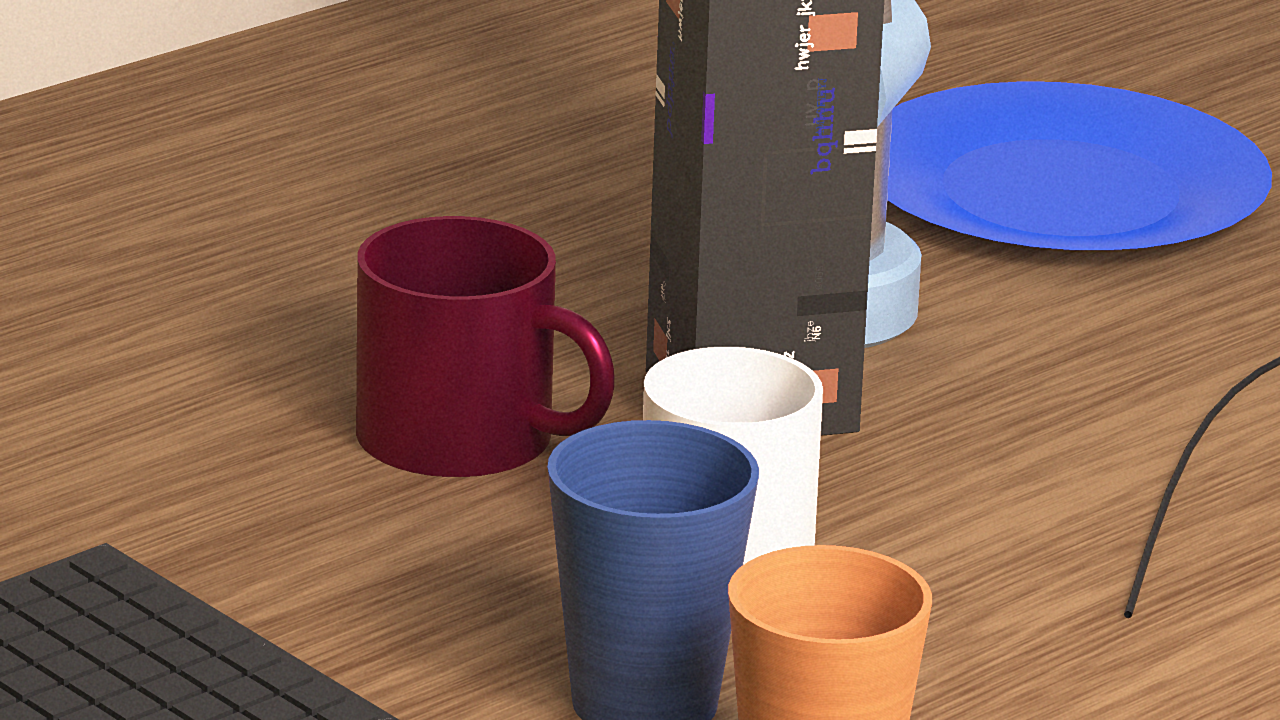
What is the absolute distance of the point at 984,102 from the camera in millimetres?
2390

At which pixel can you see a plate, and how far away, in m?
(1071,166), 2.347 m

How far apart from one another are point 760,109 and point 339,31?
50.4 cm

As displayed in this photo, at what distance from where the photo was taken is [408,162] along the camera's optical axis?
92.00 inches

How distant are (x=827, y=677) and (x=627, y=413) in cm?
38.4

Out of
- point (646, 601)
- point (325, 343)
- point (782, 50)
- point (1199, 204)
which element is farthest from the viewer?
point (1199, 204)

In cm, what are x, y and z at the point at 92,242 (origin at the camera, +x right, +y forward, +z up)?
(-24.7, 224.6, 5.3)

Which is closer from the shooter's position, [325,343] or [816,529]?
[816,529]

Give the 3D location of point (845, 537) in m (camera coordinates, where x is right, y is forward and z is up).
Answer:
(0.083, 2.014, -0.072)

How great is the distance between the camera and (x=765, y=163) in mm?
2031

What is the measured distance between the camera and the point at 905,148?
2.341 meters

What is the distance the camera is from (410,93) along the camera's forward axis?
241.1 centimetres

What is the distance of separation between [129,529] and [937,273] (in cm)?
43.1

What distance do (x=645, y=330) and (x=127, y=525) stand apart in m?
0.285

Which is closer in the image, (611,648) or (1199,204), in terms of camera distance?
(611,648)

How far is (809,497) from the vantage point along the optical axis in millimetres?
1967

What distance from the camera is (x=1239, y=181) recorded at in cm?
231.5

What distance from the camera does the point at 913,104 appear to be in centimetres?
237.8
